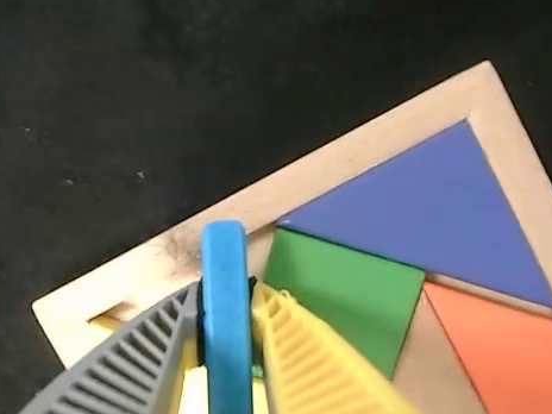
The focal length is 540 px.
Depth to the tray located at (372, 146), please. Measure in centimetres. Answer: 12.8 centimetres
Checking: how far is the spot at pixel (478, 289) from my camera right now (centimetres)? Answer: 12.9 centimetres
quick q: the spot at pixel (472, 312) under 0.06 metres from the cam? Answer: nope
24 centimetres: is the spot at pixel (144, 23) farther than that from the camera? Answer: nope
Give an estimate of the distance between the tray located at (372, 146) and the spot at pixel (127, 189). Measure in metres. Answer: 0.060 metres
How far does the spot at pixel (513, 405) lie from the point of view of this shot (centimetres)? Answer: 13.2 centimetres
